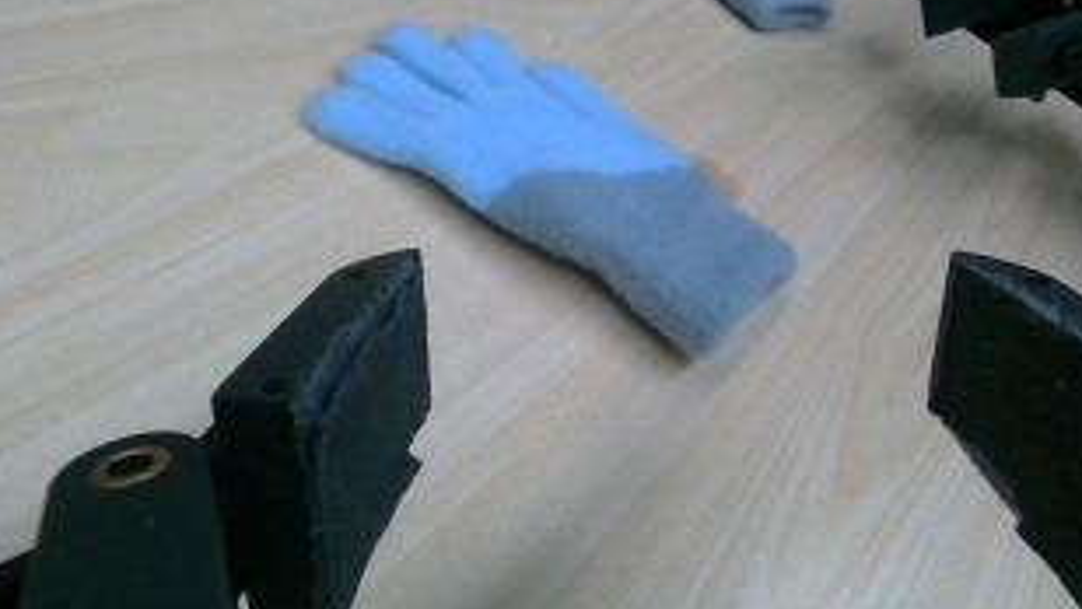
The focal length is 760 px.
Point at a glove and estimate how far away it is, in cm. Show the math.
Pixel: (498, 124)
Opposite edges: (364, 53), (764, 291)
Size in the image = √((764 - 364)² + (291 - 53)²) = 465 px
Real size ≈ 13.0 cm
Distance = focal length · real size / size in the image = 760 · 13.0 / 465 = 21.2 cm
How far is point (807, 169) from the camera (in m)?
0.276
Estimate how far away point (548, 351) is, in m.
0.178
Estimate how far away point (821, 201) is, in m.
0.264
